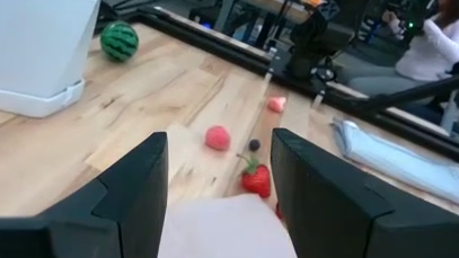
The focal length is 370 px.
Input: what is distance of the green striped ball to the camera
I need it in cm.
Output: 57.2 centimeters
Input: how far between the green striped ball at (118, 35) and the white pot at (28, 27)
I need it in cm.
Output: 23.4 centimeters
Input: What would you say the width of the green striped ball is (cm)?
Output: 6.0 centimeters
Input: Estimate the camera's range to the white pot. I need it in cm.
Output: 34.4 centimeters
